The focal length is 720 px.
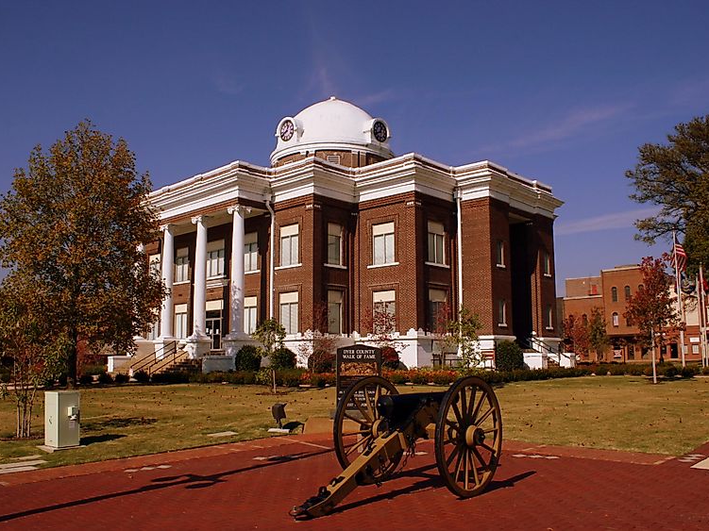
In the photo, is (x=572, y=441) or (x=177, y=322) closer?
(x=572, y=441)

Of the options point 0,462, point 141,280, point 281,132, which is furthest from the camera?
point 281,132

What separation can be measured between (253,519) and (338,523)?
1.03m

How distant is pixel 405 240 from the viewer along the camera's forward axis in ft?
124

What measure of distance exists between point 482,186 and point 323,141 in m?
12.0

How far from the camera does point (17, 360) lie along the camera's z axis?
15376mm

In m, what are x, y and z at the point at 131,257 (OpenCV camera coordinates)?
(-10.07, -0.39, 32.82)

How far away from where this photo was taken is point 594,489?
31.6 feet

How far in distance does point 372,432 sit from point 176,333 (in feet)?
129

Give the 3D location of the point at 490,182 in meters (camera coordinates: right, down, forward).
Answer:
(7.35, -4.49, 38.97)

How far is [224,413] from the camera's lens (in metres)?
20.3

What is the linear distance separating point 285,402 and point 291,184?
18.4 metres

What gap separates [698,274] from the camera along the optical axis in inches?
1873

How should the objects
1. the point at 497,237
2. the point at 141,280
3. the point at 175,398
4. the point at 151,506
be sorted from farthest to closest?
the point at 497,237 > the point at 141,280 > the point at 175,398 > the point at 151,506

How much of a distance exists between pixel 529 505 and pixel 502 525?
1.15m

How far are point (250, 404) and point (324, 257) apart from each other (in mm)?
16561

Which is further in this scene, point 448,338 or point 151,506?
point 448,338

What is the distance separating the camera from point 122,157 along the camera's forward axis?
32796mm

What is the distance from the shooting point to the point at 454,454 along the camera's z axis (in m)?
8.77

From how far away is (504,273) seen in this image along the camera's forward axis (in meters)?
39.9

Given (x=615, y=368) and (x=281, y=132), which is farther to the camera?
(x=281, y=132)

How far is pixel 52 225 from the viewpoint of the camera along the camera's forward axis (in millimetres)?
31612

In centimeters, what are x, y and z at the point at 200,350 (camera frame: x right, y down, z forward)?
(-850, 470, 4008)
